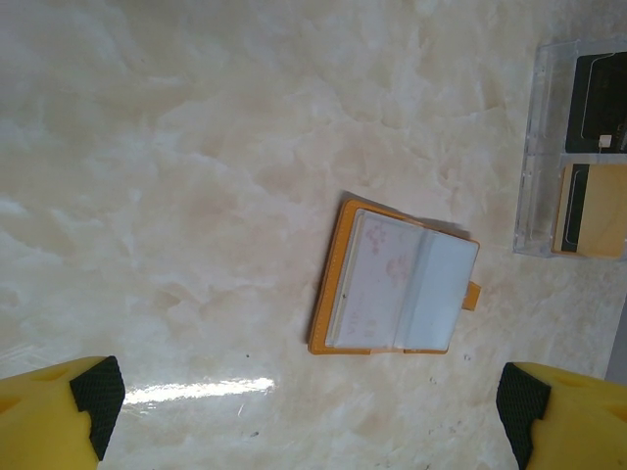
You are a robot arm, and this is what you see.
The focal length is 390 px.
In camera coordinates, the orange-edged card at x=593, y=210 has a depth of 14.2 in.
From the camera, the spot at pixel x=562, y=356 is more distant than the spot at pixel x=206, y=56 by 12.8 in.
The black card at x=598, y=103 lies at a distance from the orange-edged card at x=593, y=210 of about 3.8 in.
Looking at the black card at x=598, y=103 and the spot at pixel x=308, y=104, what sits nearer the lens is the spot at pixel x=308, y=104.
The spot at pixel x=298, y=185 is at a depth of 9.2 in.
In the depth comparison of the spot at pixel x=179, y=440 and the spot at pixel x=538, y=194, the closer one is the spot at pixel x=179, y=440.
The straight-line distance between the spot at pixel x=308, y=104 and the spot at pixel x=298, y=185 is 1.9 in.
